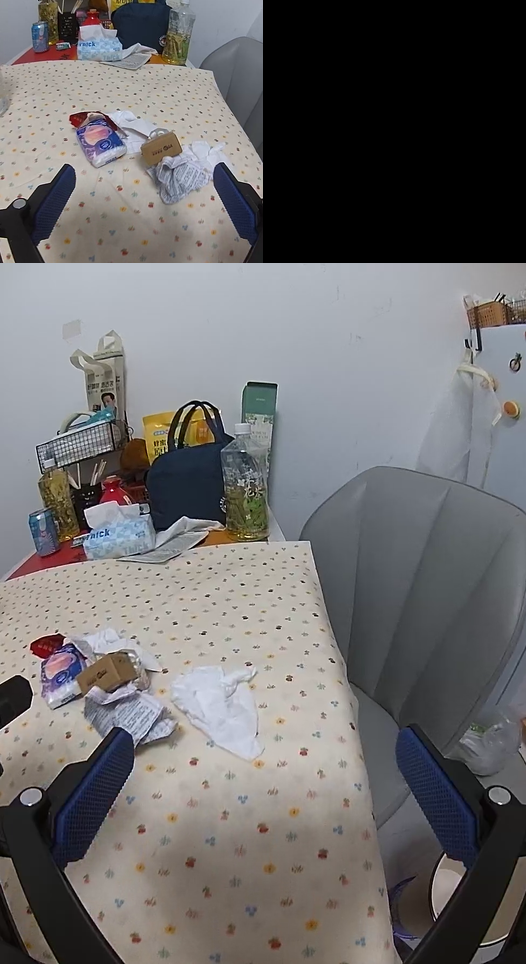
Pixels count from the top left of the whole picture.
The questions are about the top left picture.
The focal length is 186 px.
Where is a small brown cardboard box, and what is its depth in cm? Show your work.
Position in the image: (161, 148)
Edge pixels: (143, 156), (178, 140)
Span in pixels = √((178 - 143)² + (156 - 140)²) = 38 px
Actual span ≈ 4.8 cm
Depth = focal length × actual span / span in pixels = 186 × 4.8 / 38 = 23.5 cm
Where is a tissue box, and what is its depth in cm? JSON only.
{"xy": [98, 47], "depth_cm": 52.3}
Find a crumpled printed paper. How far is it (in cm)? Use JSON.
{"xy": [178, 181], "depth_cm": 21.4}
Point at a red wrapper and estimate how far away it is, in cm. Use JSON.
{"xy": [79, 119], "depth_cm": 28.5}
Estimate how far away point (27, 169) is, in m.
0.23
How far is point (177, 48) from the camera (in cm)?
58.3
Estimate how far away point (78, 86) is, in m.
0.42
